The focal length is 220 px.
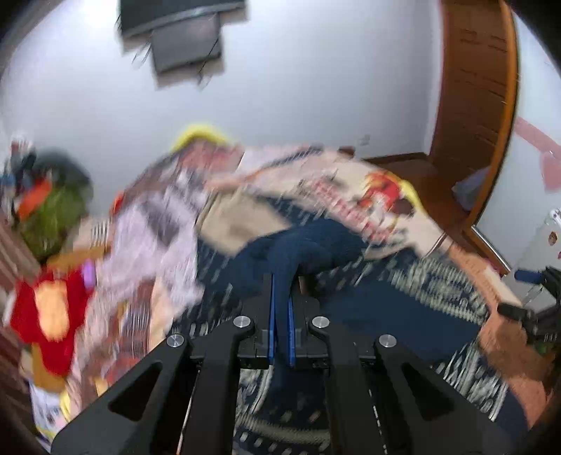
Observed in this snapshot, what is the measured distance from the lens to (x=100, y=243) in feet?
1.928

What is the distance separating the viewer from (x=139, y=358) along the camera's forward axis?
0.248m

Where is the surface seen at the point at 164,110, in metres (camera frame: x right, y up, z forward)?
(-0.712, 0.702, 1.041)

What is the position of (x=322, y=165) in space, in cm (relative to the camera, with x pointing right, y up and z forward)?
(11.3, 16.3, 56.5)

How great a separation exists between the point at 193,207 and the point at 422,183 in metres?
1.824

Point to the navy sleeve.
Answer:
(281, 252)

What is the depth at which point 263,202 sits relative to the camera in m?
0.414

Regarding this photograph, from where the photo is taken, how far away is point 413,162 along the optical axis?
72.91 inches

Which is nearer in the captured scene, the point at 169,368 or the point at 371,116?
the point at 169,368

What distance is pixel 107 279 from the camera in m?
0.343

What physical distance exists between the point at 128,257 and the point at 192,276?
214 mm

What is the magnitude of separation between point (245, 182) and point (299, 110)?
1040 mm

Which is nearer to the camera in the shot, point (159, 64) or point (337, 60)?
point (159, 64)

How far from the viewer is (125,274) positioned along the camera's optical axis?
0.367m

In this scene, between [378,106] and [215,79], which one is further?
[378,106]

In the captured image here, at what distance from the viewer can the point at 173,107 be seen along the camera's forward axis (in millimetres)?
1050

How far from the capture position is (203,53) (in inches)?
33.12

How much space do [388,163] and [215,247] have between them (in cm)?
196.6
